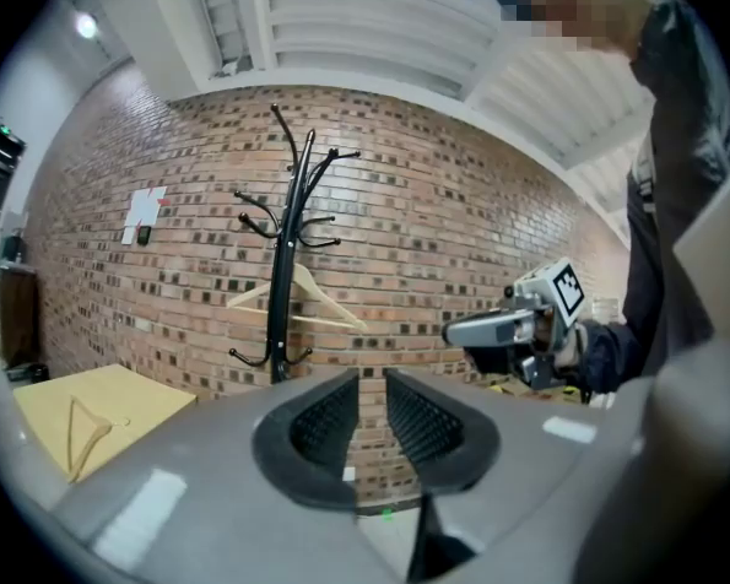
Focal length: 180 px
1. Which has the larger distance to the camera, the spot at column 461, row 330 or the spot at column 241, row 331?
The spot at column 241, row 331 lies farther out.
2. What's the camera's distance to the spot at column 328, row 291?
67.3 cm.
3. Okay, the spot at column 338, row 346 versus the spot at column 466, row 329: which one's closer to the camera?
The closer one is the spot at column 466, row 329.
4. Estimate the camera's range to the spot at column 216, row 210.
That's 63.7 cm.
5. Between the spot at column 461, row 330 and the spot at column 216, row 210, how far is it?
About 96.0 cm apart.
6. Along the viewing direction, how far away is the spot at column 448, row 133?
Somewhere near 81.0 cm.
